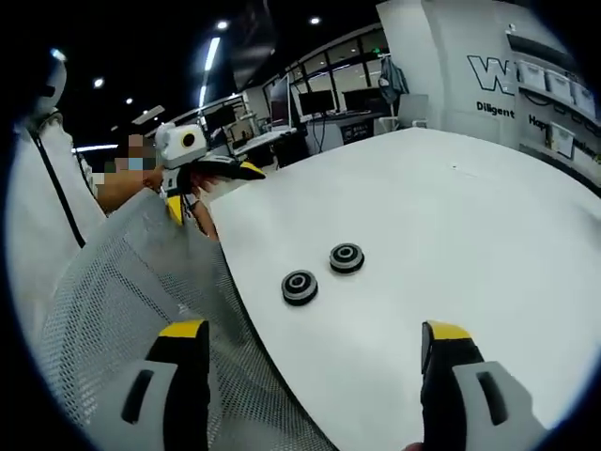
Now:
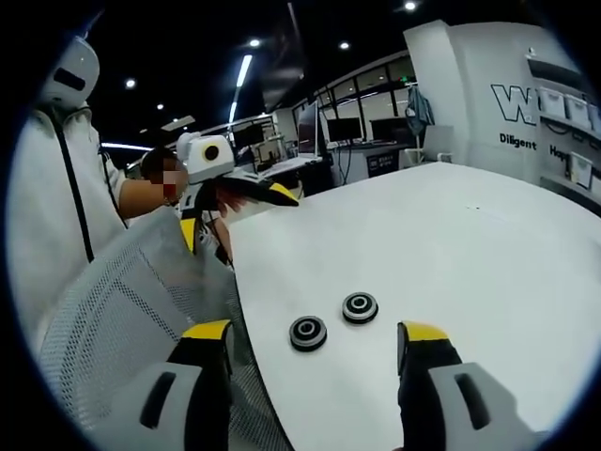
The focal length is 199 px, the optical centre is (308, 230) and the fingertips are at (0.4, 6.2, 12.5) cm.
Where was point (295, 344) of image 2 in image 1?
[287, 298]
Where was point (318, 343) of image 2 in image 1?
[310, 295]
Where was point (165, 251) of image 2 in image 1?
[152, 229]
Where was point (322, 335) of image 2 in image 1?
[313, 287]
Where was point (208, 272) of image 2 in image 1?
[194, 243]
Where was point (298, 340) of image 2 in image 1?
[290, 294]
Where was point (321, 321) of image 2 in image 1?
[311, 274]
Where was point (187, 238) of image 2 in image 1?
[175, 212]
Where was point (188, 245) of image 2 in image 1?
[176, 219]
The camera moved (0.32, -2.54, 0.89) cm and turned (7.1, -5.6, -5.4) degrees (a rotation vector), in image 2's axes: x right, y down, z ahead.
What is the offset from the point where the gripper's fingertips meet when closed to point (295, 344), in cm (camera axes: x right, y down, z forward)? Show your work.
Same point in image 1: (287, 298)
Lens distortion: too large to triangulate
Depth ≈ 19.6 cm
Right of the camera ≈ -1.5 cm
Down from the camera ≈ 12.6 cm
From the fingertips = (right, down, depth) - fingertips = (-1.5, 12.6, 19.6) - (0.4, 6.2, 12.5) = (-1.9, 6.4, 7.1) cm
Would the fingertips close on that exact spot? no
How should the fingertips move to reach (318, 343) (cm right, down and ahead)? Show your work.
Same point in image 1: (310, 295)
Lens distortion: too large to triangulate
Depth ≈ 19.2 cm
Right of the camera ≈ 1.1 cm
Down from the camera ≈ 12.2 cm
From the fingertips = (right, down, depth) - fingertips = (1.1, 12.2, 19.2) - (0.4, 6.2, 12.5) = (0.7, 6.0, 6.7) cm
Would the fingertips close on that exact spot? no
